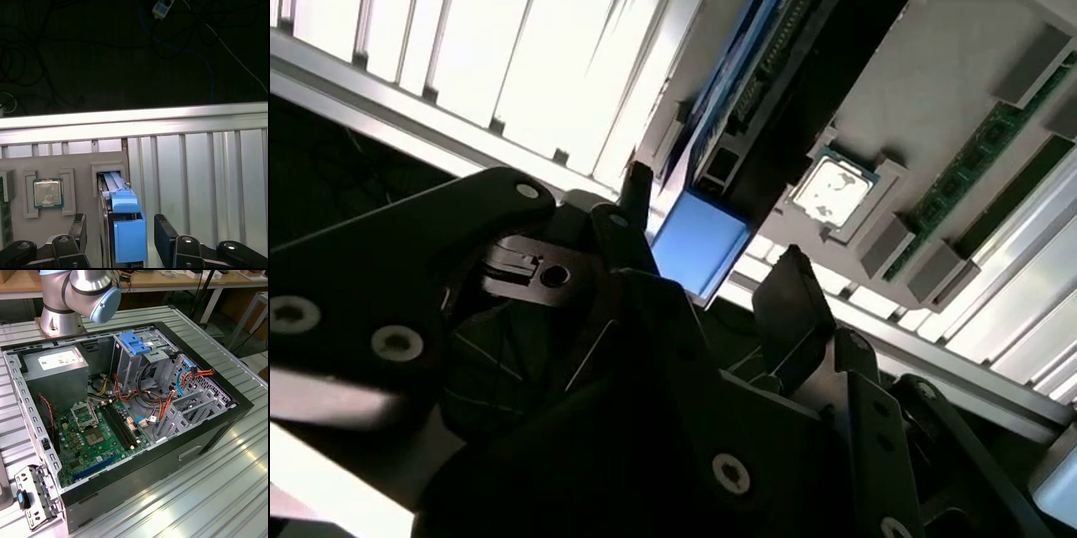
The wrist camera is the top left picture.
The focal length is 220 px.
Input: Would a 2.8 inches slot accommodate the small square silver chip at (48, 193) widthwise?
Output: Yes
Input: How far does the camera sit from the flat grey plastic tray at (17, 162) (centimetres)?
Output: Approx. 28.2 centimetres
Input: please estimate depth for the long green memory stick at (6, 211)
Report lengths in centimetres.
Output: Approx. 26.8 centimetres
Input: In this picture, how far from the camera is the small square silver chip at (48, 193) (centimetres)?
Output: Approx. 27.3 centimetres
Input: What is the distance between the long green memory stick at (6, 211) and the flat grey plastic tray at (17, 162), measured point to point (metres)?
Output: Approx. 0.061 metres
